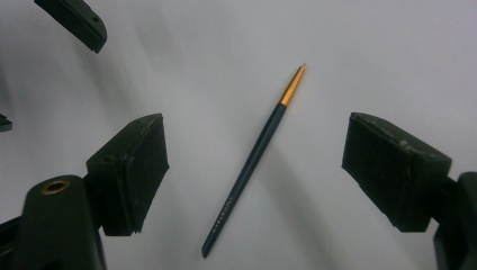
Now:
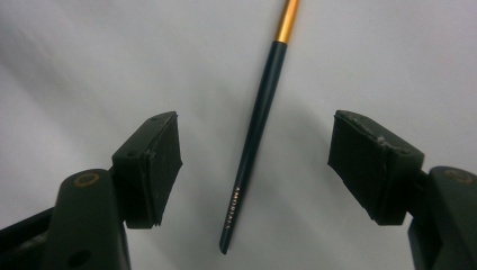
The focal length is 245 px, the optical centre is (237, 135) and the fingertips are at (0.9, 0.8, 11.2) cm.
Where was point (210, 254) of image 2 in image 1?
[191, 256]
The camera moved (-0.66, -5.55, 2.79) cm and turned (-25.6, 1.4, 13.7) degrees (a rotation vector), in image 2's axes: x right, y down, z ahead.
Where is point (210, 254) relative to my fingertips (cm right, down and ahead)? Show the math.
In image 1: (191, 256)
Lens distortion: small
Without the rotation = (191, 256) rotated by (25.6, -1.4, -13.7) degrees = (205, 146)
Parallax in y = 146 - 254 = -108 px
Pixels from centre = 146 - 135 = 11 px
Depth = (focal length * move down - pixels from centre * move ahead) / parallax = (245 * (-5.55) - 11 * 2.79) / (-108) = (-1359.75 - 30.69) / (-108) = -1390.44 / (-108) = 12.9 cm
Right of the camera = (x - centre x) * depth / focal length = (210 - 237) * 12.9 / 245 = -1.4 cm
Down from the camera = (y - centre y) * depth / focal length = (254 - 135) * 12.9 / 245 = 6.3 cm
Offset = (right, down, depth) - fingertips = (-1.4, 6.3, 12.9) - (0.9, 0.8, 11.2) = (-2.3, 5.5, 1.7) cm
Between the fingers? no
